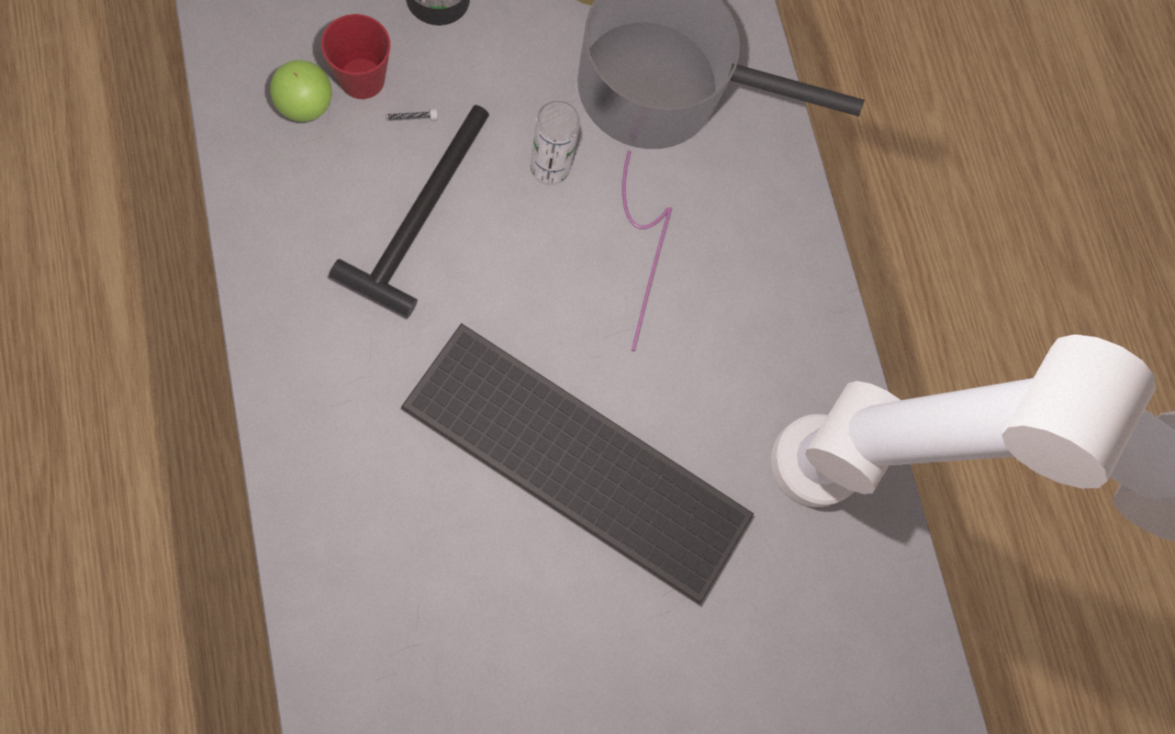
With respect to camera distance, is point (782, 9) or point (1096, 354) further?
point (782, 9)

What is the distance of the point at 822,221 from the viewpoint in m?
1.461

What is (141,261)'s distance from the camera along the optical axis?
6.807 ft

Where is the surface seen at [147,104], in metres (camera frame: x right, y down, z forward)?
(-0.878, -0.524, 2.158)

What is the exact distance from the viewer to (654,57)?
1492 millimetres

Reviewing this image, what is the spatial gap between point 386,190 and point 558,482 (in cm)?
44.1

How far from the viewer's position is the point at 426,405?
51.91 inches

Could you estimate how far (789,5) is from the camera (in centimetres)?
238.7

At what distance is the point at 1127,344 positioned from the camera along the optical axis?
7.435ft

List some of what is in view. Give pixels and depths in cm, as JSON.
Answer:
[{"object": "hammer", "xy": [411, 225], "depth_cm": 136.7}, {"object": "can", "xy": [554, 141], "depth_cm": 130.9}]

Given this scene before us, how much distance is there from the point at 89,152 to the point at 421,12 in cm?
100.9

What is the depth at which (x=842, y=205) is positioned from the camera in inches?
89.56

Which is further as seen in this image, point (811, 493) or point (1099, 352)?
point (811, 493)

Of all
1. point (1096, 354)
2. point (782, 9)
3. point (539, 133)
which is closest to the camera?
point (1096, 354)

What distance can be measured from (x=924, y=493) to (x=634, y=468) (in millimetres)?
1016

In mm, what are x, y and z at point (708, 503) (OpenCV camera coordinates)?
(148, 167, 1327)

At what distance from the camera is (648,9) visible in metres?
1.476

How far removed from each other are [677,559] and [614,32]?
723 millimetres
